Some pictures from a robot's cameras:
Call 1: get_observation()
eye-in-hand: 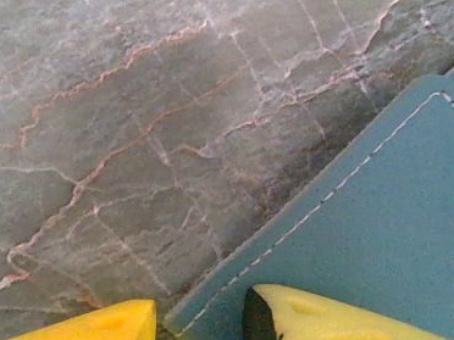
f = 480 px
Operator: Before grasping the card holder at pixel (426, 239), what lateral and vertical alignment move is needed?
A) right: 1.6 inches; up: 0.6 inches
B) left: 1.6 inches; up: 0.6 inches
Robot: A)
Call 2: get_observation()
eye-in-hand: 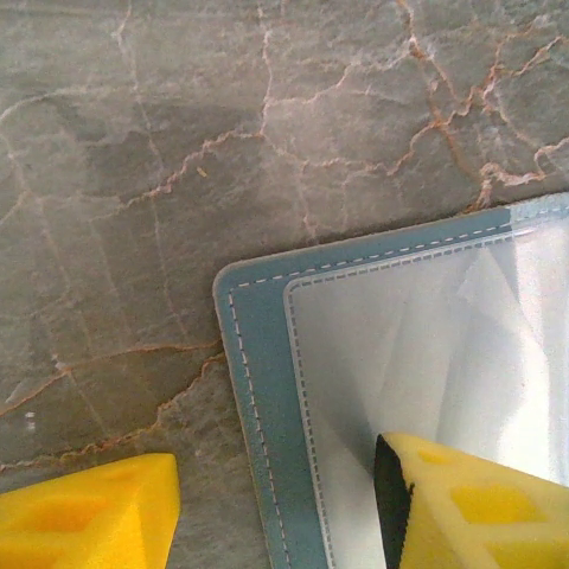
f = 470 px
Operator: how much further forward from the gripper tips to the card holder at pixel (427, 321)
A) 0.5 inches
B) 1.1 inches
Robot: A)
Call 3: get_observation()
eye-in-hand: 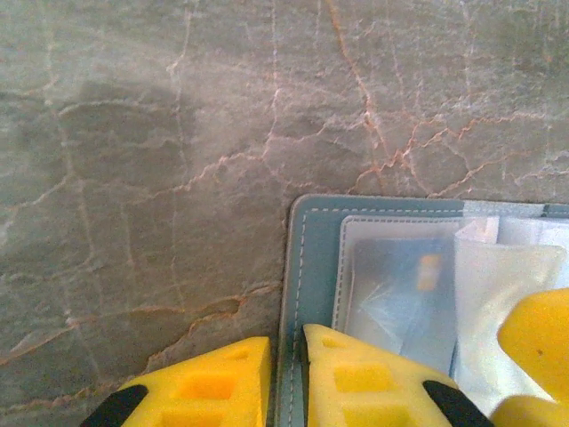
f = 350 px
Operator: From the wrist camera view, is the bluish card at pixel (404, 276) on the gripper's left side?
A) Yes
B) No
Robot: B)
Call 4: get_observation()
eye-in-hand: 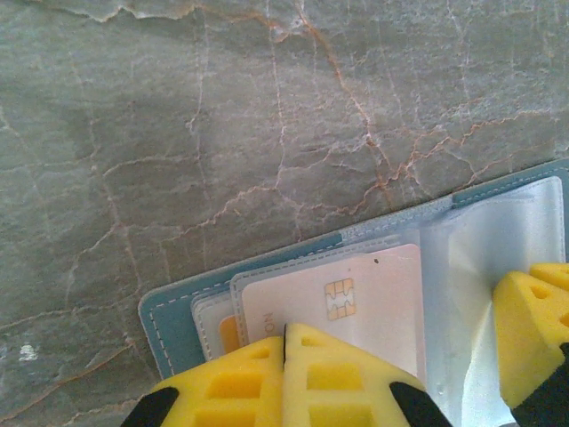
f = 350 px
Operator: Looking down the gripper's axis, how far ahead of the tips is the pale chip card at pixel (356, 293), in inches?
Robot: 0.5 inches.
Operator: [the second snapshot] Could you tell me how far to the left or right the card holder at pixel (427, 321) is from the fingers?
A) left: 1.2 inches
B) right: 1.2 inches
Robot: B)
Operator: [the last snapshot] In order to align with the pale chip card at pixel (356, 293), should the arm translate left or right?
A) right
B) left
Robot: A)
